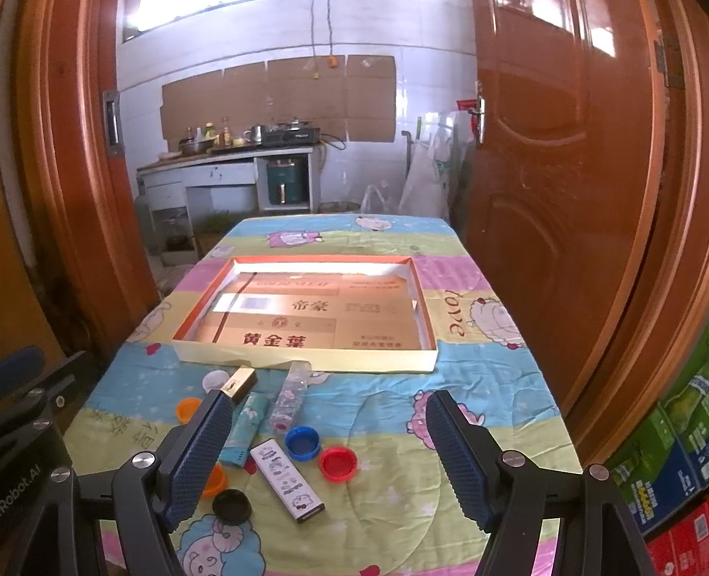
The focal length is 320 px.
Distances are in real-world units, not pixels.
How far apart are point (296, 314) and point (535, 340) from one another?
0.655 meters

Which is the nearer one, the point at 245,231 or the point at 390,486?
the point at 390,486

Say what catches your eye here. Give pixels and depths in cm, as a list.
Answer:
- empty tray [307,357]: 32.1 cm
- counter [492,369]: 33.4 cm

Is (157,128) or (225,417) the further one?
(157,128)

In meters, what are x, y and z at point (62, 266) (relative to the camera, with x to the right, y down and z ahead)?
(-0.356, -0.035, 0.267)

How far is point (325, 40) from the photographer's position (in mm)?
1721

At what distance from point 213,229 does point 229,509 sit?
210.1cm

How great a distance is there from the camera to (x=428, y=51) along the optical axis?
1.747 m

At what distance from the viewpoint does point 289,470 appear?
0.218 metres

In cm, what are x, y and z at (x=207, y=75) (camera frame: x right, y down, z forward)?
(-105.6, -162.7, 180.5)

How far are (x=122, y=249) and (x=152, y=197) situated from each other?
72.73 inches

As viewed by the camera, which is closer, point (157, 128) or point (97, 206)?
point (97, 206)

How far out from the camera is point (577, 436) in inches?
21.72

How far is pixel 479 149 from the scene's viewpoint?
1.055m

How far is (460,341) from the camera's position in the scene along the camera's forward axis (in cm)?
37.9

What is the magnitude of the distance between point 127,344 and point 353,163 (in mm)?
2056

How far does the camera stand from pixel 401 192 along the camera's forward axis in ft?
7.235

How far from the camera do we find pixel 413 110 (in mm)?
1975
